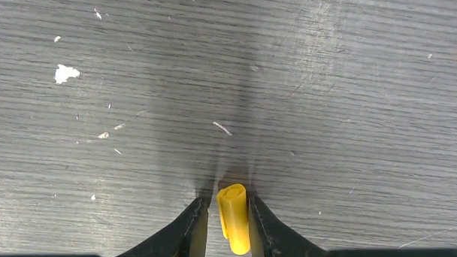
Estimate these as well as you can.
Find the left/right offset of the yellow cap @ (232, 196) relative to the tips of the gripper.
Looks like 0.4cm to the right.
